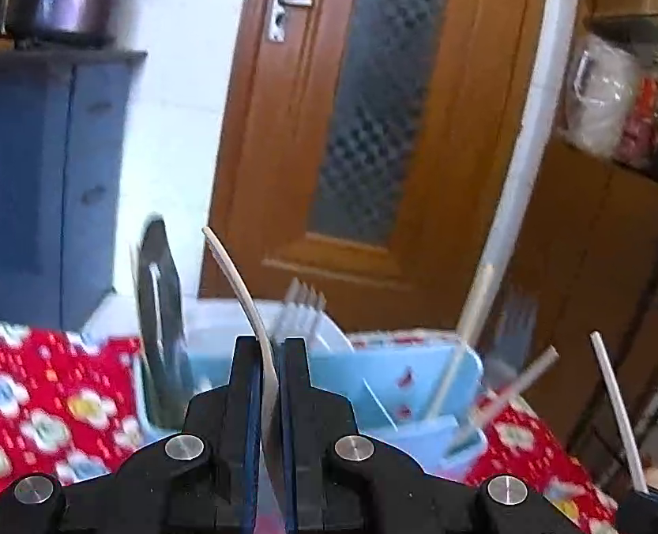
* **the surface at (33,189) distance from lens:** 826 millimetres
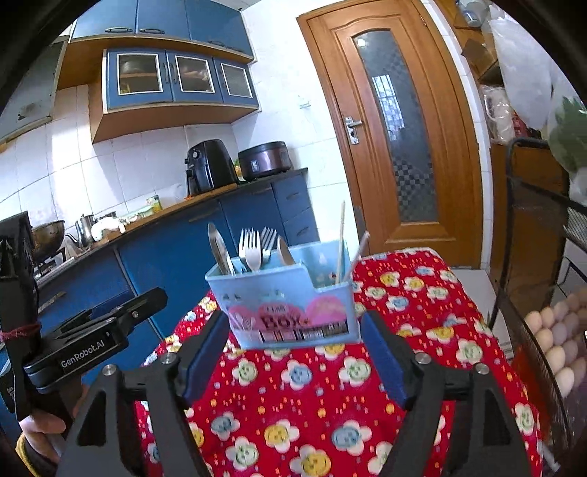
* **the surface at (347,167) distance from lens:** 1310 millimetres
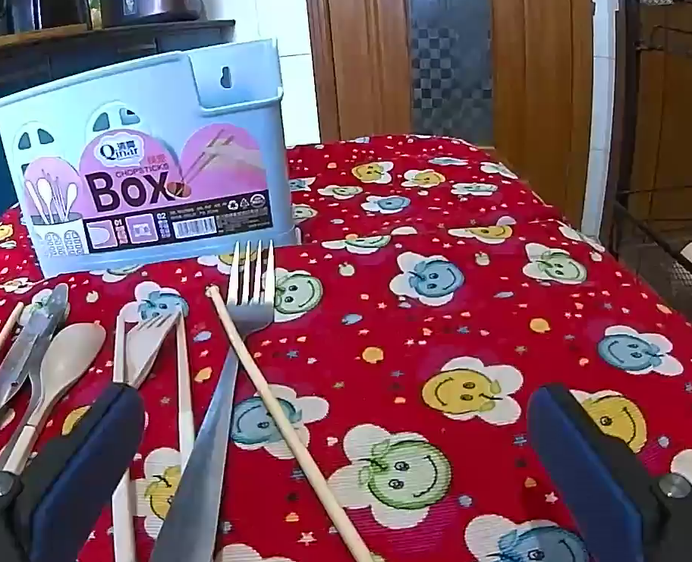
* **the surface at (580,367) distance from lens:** 163 millimetres
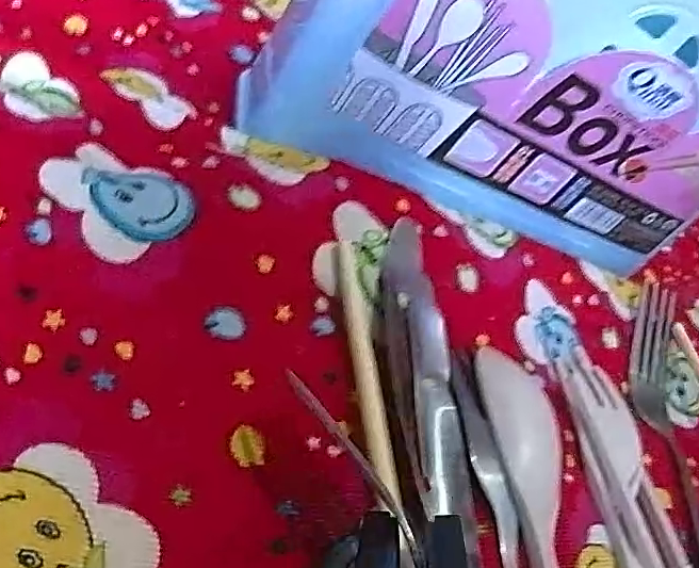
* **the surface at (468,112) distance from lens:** 202 millimetres
